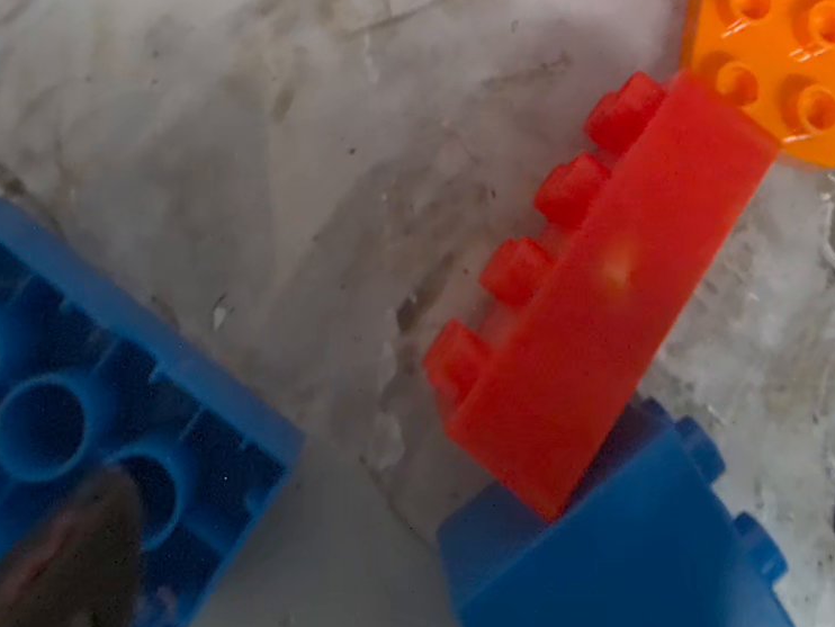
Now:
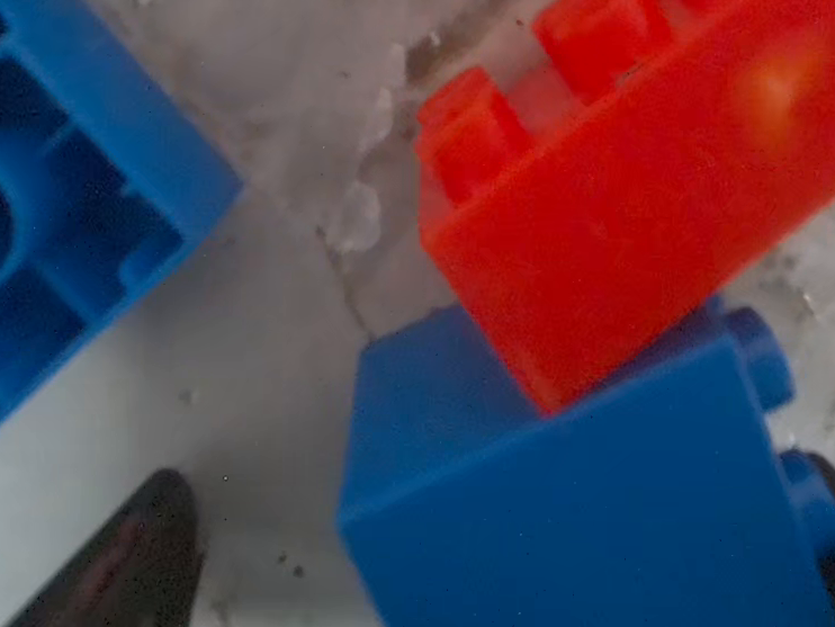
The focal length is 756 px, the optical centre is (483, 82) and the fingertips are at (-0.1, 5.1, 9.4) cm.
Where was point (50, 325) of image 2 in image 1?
[199, 563]
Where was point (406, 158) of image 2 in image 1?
[413, 384]
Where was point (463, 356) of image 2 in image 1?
[498, 504]
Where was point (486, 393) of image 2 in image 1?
[516, 520]
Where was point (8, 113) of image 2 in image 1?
[148, 423]
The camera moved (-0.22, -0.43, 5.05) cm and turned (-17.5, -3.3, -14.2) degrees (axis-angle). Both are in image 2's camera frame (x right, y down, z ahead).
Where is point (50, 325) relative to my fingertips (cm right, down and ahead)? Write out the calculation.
In image 1: (199, 563)
Lens distortion: small
With the camera's turn undone = (199, 563) rotated by (17.5, 3.3, 14.2) degrees = (209, 215)
Disparity in x = 209 - 50 = 159 px
Pixels from centre = 209 - 483 = -274 px
Depth = (focal length * move right - pixels from centre * move ahead) / disparity = (756 * (-0.22) - (-274) * 5.05) / 159 = (-166.32 - (-1383.7)) / 159 = 1217.38 / 159 = 7.7 cm
Right of the camera ~ -4.5 cm
Down from the camera ~ 2.3 cm
Offset = (right, down, depth) - fingertips = (-4.5, 2.3, 7.7) - (-0.1, 5.1, 9.4) = (-4.4, -2.8, -1.7) cm
Is that point where the fingertips would close? no
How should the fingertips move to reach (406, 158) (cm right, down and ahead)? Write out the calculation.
In image 1: (413, 384)
Lens distortion: small, but non-square pixels can throw off triangulation
Estimated depth ~ 9.4 cm
Right of the camera = (x - centre x) * depth / focal length = (406 - 483) * 9.4 / 756 = -1.0 cm
Down from the camera = (y - centre y) * depth / focal length = (158 - 82) * 9.4 / 756 = 0.9 cm
Offset = (right, down, depth) - fingertips = (-1.0, 0.9, 9.4) - (-0.1, 5.1, 9.4) = (-0.9, -4.2, 0.0) cm
Is that point where the fingertips would close? no
